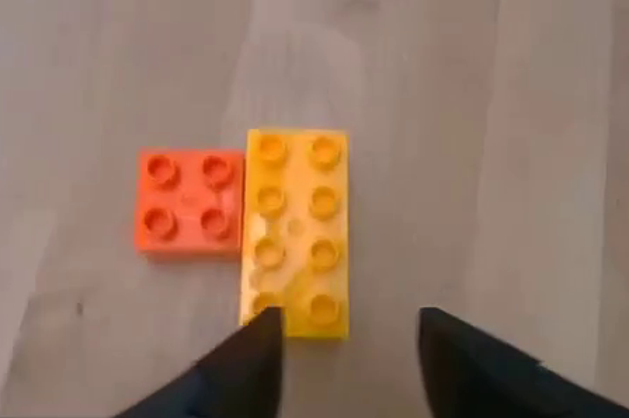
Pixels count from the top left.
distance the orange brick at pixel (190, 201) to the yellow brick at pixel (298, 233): 33 millimetres.
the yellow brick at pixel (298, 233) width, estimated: 31 millimetres.
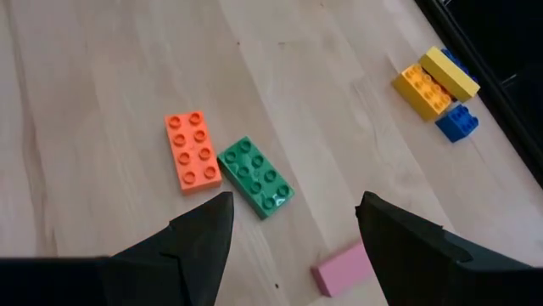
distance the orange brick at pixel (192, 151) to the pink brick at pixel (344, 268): 152 millimetres.
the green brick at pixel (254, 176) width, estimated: 34 millimetres.
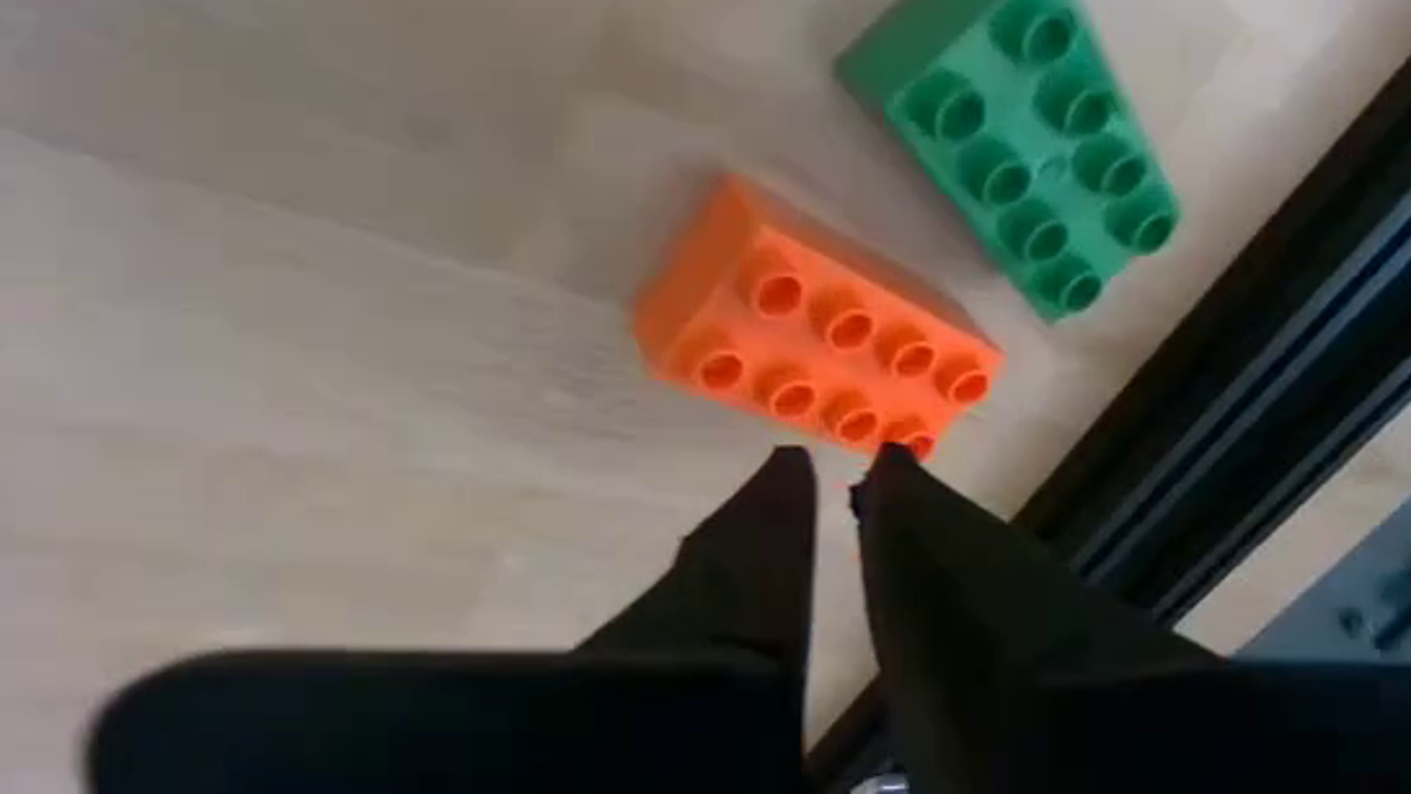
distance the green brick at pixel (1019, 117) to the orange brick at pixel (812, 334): 48 millimetres.
